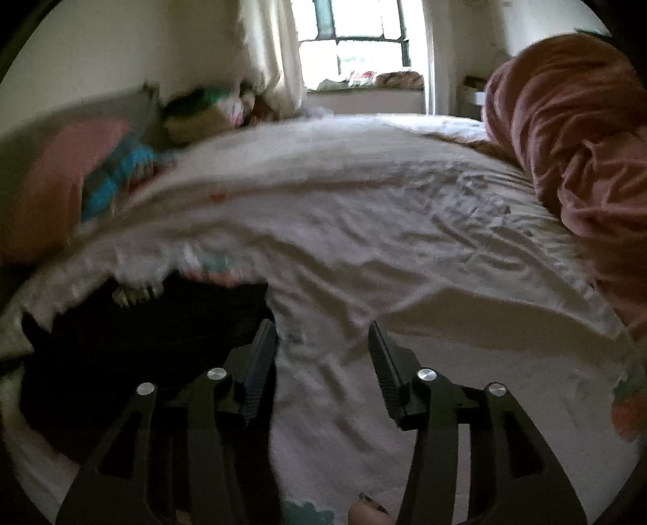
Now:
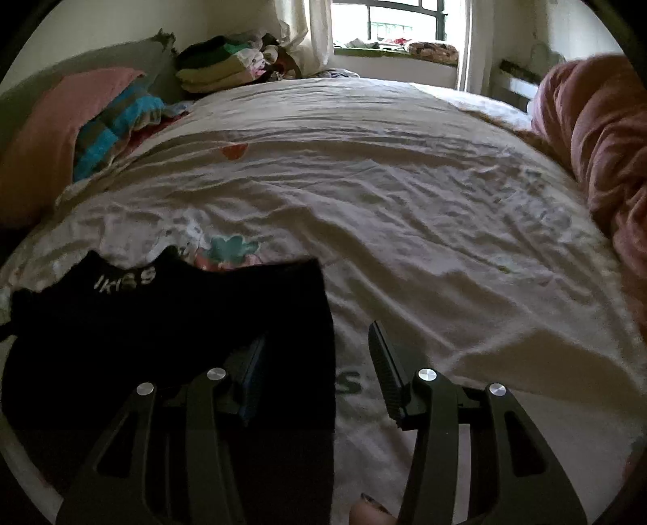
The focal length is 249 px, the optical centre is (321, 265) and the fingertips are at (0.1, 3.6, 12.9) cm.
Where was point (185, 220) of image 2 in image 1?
[183, 250]
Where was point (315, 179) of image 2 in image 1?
[279, 212]
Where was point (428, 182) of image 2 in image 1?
[367, 202]
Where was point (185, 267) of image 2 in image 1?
[186, 281]
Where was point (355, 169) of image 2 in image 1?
[311, 200]
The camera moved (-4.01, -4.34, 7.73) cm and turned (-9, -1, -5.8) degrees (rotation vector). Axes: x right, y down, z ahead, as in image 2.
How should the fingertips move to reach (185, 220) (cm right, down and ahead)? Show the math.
In image 1: (183, 250)
Lens distortion: too large to triangulate
Estimated depth ≈ 25.9 cm
Right of the camera ≈ -16.0 cm
Down from the camera ≈ -5.3 cm
From the fingertips = (right, down, depth) − fingertips = (-16.0, -5.3, 25.9) − (0.1, 3.6, 12.9) = (-16.1, -8.9, 13.0) cm
Between the fingers? no
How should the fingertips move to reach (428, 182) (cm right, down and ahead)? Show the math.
In image 1: (367, 202)
Lens distortion: too large to triangulate
Estimated depth ≈ 26.8 cm
Right of the camera ≈ 13.0 cm
Down from the camera ≈ -10.0 cm
From the fingertips = (right, down, depth) − fingertips = (13.0, -10.0, 26.8) − (0.1, 3.6, 12.9) = (12.9, -13.6, 13.9) cm
Between the fingers? no
